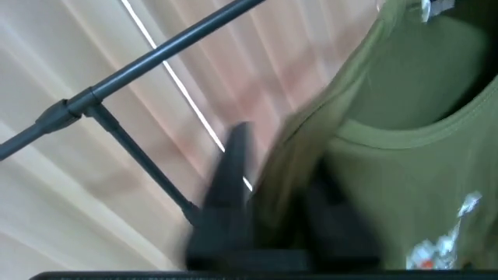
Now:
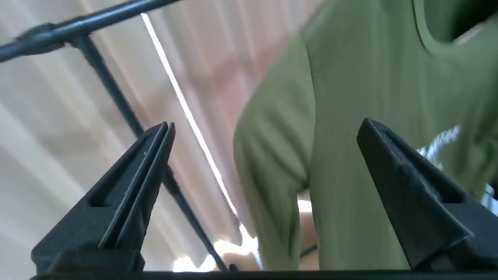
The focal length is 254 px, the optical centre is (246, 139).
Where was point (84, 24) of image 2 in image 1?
[92, 96]
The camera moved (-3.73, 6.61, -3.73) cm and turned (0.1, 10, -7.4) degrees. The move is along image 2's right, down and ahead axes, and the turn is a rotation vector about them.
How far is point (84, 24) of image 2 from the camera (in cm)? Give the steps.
Match in image 1: (92, 96)
Lens distortion: small
Without the rotation = (92, 96) rotated by (-0.1, -10, 7.4) degrees = (32, 66)
Shift in x = 32 - 84 = -52 px
Pixels from centre = 32 - 246 = -214 px
Depth = (focal length * move right - pixels from centre * move ahead) / shift = (254 * (-3.73) - (-214) * (-3.73)) / (-52) = (-947.42 - 798.22) / (-52) = -1745.64 / (-52) = 33.6 cm
